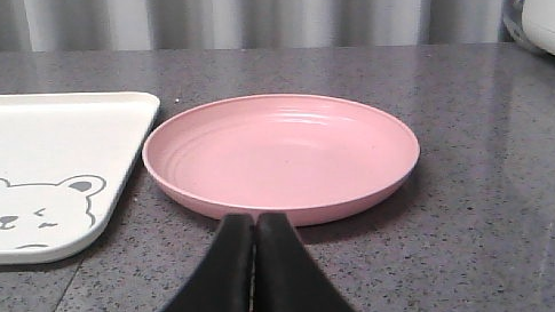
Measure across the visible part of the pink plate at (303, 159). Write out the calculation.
Actual size ≈ 18.2 cm
Opposite edges: (143, 154), (414, 164)
Size in pixels = √((414 − 143)² + (164 − 154)²) = 271 px
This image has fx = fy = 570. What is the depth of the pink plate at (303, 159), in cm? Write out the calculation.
Depth = focal length × actual size ÷ size in pixels = 570 × 18.2 ÷ 271 = 38.3 cm
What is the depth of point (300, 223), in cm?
33.3
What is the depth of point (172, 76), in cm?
66.4
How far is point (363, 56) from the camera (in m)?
0.713
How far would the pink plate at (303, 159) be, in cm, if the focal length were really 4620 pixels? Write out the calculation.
Depth = focal length × actual size ÷ size in pixels = 4620 × 18.2 ÷ 271 = 310.3 cm
